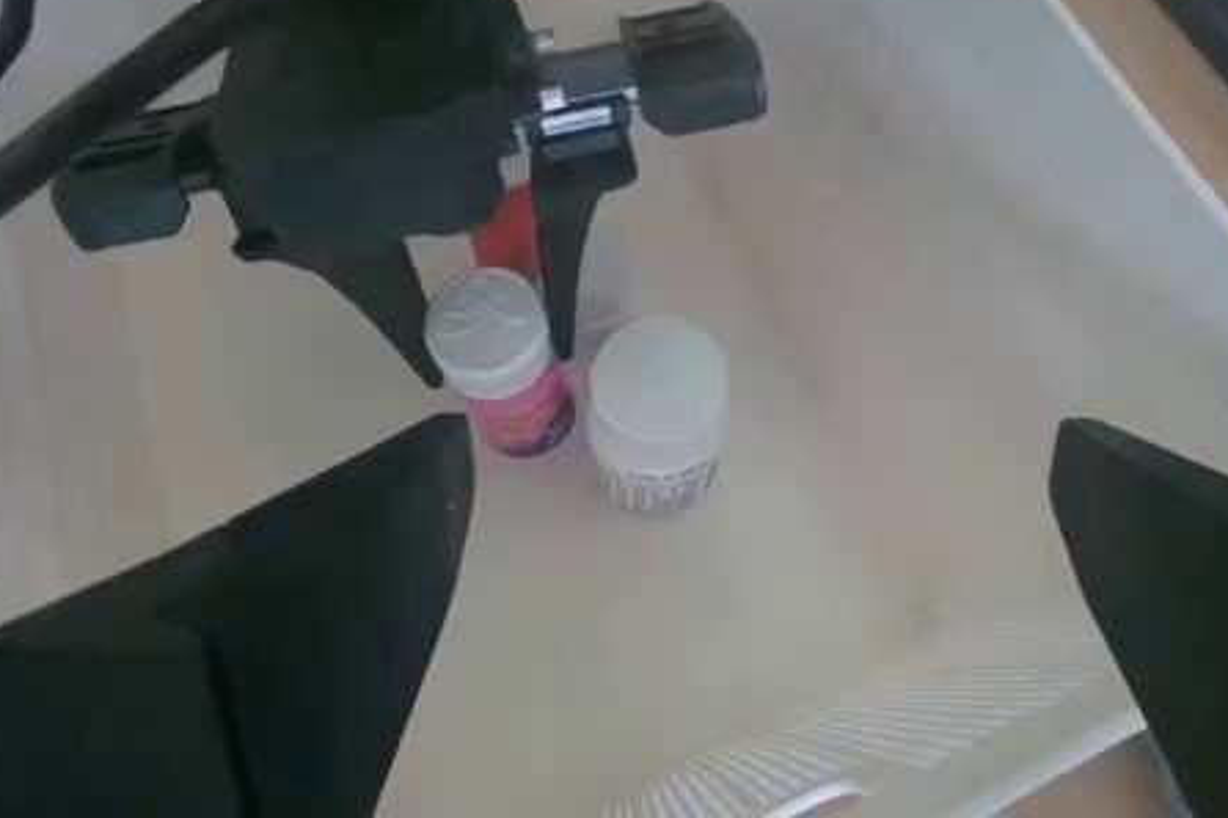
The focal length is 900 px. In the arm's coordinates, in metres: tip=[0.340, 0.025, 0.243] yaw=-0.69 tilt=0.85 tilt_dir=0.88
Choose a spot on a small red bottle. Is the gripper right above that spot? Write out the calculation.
Small red bottle: at (505, 378)
Where the gripper would land: (711, 695)
Gap right in the picture ~ -0.067 m
Gap up in the picture ~ 0.081 m
Picture right, in the arm's axes = (cos(yaw), sin(yaw)) = (cos(-0.69), sin(-0.69)) = (0.771, -0.637)
Picture up, in the arm's axes = (-sin(yaw), cos(yaw)) = (0.637, 0.771)
Move = gap right * picture right + gap up * picture up = -0.067 * (0.771, -0.637) + 0.081 * (0.637, 0.771) = (0.000, 0.105) m
Target = tip + move = (0.340, 0.025) + (0.000, 0.105) = (0.340, 0.130) m
Distance to move = sqrt(0.000**2 + 0.105**2) = 0.105 m
Lined up (within 0.02 m)? 0.105 >= 0.02, so no
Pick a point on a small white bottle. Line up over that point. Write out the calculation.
Small white bottle: at (656, 411)
Where the gripper would land: (711, 695)
Gap right in the picture ~ -0.019 m
Gap up in the picture ~ 0.074 m
Picture right, in the arm's axes = (cos(yaw), sin(yaw)) = (cos(-0.69), sin(-0.69)) = (0.771, -0.637)
Picture up, in the arm's axes = (-sin(yaw), cos(yaw)) = (0.637, 0.771)
Move = gap right * picture right + gap up * picture up = -0.019 * (0.771, -0.637) + 0.074 * (0.637, 0.771) = (0.032, 0.069) m
Target = tip + move = (0.340, 0.025) + (0.032, 0.069) = (0.372, 0.094) m
Distance to move = sqrt(0.032**2 + 0.069**2) = 0.076 m
Lined up before moving (within 0.02 m)? 0.076 >= 0.02, so no
